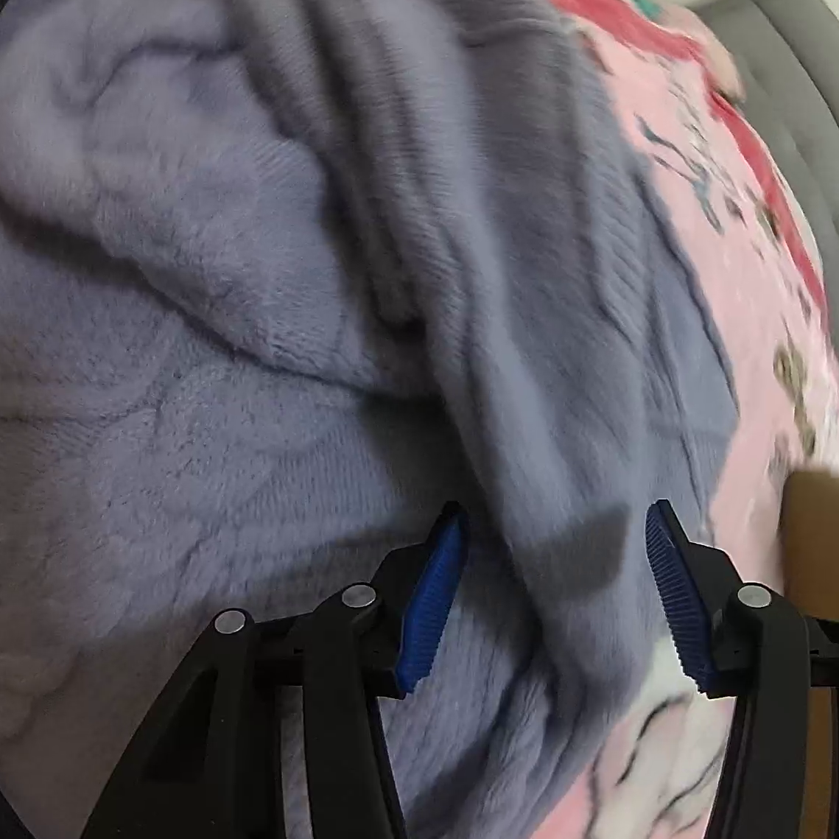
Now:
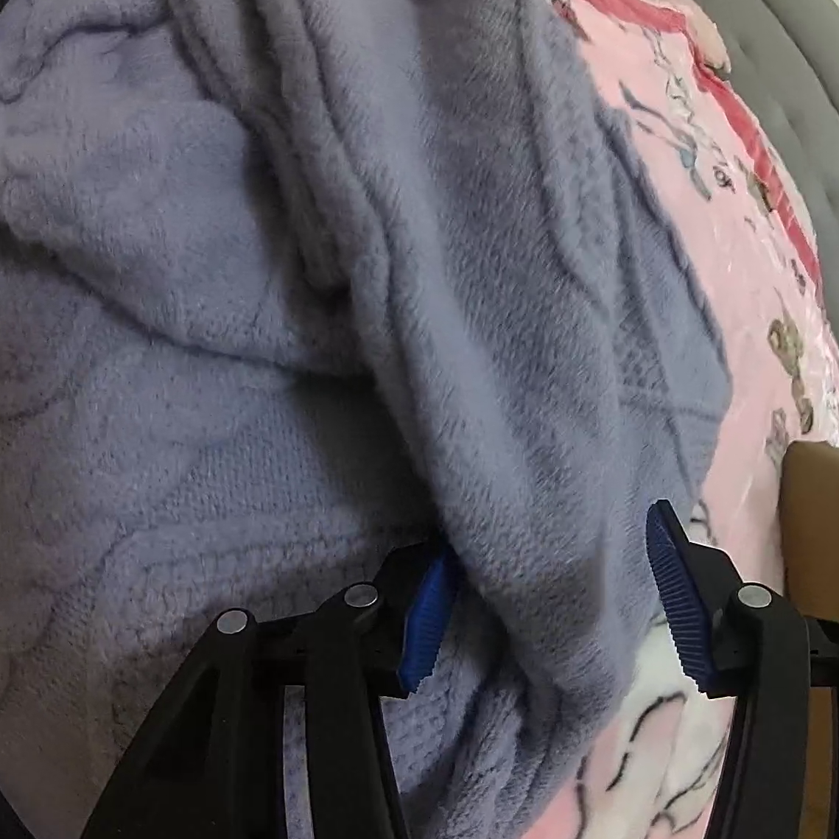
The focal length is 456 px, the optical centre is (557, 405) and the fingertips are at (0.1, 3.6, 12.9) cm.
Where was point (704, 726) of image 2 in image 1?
[706, 729]
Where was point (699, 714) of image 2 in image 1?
[701, 717]
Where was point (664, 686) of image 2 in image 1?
[669, 692]
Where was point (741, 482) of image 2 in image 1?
[745, 503]
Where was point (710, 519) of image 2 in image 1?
[715, 535]
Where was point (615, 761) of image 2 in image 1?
[624, 758]
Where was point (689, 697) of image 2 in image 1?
[691, 701]
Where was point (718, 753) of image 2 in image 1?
[719, 755]
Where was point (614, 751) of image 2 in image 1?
[624, 749]
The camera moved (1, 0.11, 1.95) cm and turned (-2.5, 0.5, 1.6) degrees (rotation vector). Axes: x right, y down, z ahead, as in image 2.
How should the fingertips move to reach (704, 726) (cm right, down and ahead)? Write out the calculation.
Same point in image 1: (706, 729)
Lens distortion: too large to triangulate
Estimated depth ≈ 21.7 cm
Right of the camera ≈ 9.0 cm
Down from the camera ≈ 19.7 cm
Offset = (right, down, depth) - fingertips = (9.0, 19.7, 21.7) - (0.1, 3.6, 12.9) = (8.9, 16.1, 8.8) cm
Between the fingers? no
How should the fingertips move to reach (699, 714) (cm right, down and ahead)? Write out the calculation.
Same point in image 1: (701, 717)
Lens distortion: too large to triangulate
Estimated depth ≈ 21.7 cm
Right of the camera ≈ 8.5 cm
Down from the camera ≈ 18.5 cm
Offset = (right, down, depth) - fingertips = (8.5, 18.5, 21.7) - (0.1, 3.6, 12.9) = (8.4, 14.9, 8.8) cm
Between the fingers? no
